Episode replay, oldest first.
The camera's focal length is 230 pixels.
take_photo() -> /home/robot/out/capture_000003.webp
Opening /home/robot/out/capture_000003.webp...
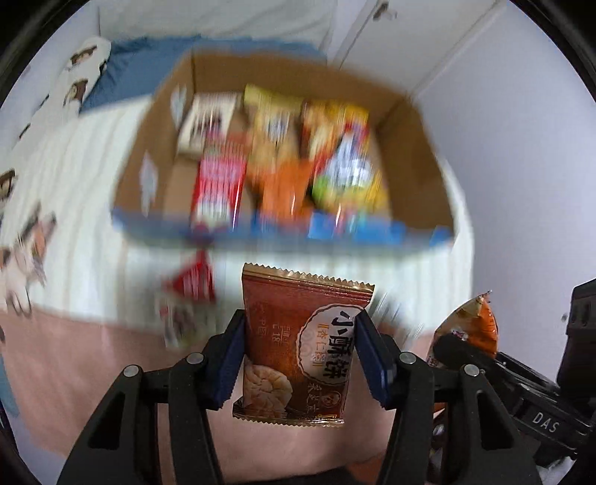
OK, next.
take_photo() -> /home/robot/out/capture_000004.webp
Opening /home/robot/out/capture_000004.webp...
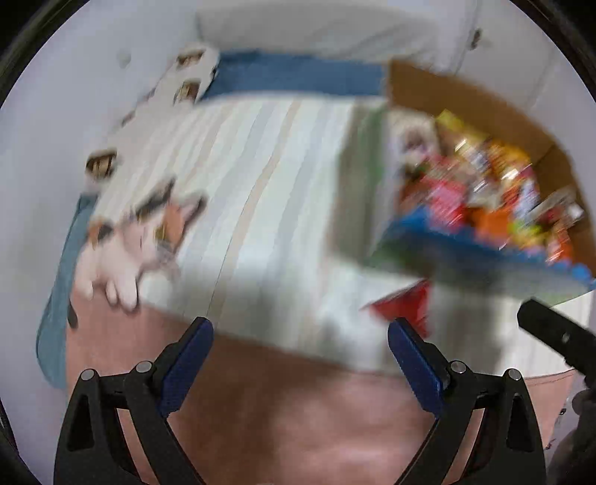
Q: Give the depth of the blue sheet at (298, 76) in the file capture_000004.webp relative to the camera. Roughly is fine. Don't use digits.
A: ninety centimetres
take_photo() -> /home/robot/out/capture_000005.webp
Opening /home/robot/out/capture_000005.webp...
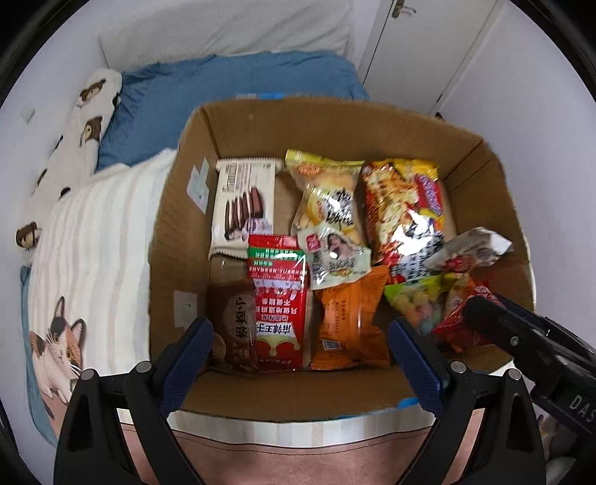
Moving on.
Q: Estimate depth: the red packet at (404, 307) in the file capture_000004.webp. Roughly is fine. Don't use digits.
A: twenty centimetres
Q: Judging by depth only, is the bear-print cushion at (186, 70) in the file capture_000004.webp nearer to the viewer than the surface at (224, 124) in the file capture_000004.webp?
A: no
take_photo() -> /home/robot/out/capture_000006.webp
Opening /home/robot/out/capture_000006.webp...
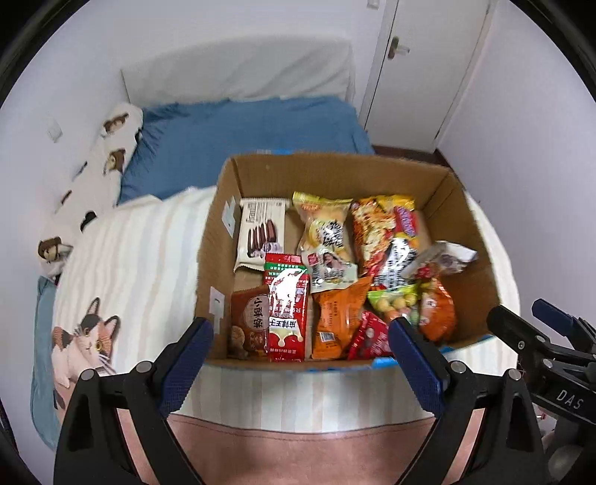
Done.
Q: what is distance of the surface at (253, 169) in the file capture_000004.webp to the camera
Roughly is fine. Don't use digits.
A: twenty-five centimetres
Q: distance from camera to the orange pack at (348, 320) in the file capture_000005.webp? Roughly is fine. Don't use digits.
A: nineteen centimetres
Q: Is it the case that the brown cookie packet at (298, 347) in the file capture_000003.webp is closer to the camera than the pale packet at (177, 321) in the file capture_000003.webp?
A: yes
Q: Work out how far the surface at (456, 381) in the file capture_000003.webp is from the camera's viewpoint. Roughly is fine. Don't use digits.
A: six centimetres
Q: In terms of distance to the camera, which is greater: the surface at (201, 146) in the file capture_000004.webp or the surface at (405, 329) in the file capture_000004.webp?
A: the surface at (201, 146) in the file capture_000004.webp
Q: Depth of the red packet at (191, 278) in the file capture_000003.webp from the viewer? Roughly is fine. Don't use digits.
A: twenty-five centimetres
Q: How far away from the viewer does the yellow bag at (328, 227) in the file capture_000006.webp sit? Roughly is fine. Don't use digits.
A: thirty centimetres
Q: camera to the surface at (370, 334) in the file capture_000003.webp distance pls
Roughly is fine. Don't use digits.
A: nine centimetres
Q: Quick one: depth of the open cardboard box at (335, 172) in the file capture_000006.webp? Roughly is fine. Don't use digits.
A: thirty centimetres
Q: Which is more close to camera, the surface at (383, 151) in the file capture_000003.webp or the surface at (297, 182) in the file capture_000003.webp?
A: the surface at (297, 182) in the file capture_000003.webp
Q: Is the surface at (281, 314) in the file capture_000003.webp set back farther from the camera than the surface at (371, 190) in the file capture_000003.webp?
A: no
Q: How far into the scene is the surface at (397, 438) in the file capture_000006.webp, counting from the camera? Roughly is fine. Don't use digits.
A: twenty-two centimetres
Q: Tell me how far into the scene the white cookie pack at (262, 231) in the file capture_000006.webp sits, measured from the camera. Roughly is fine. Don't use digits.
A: thirty-one centimetres
